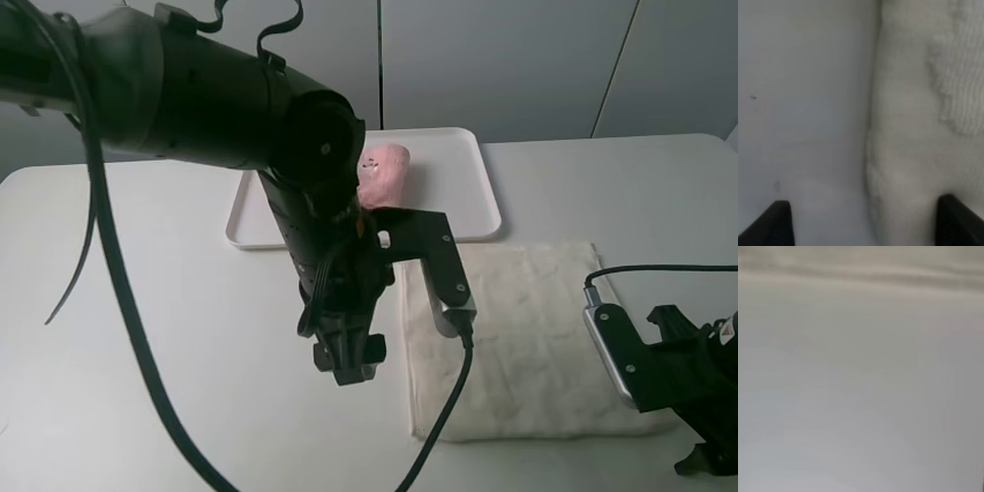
(1) How much distance separates the camera from the spot at <880, 386>, in centimeters?
Solution: 18.4
(2) Distance of the spot at <789, 429> from the lens, in centimeters?
Solution: 19.0
(3) Let me know the depth of the spot at <773, 294>. Report lengths in centimeters.
Solution: 16.9
(4) how far away is the spot at <809, 452> from the camera in this shot
Report lengths in centimeters.
Solution: 19.3
